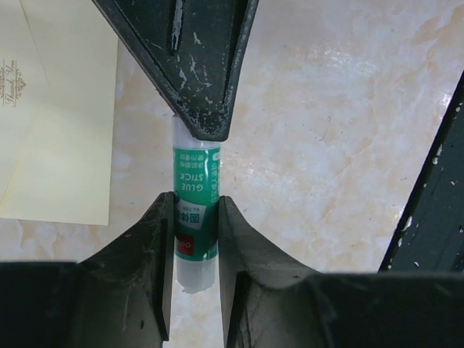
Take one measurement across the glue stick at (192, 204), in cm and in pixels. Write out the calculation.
Real size ~ 1.7 cm
Opposite edges: (175, 204), (216, 204)
Size in pixels = 216 - 175 = 41 px
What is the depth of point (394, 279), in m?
0.033
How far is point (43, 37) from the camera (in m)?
0.260
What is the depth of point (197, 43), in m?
0.107
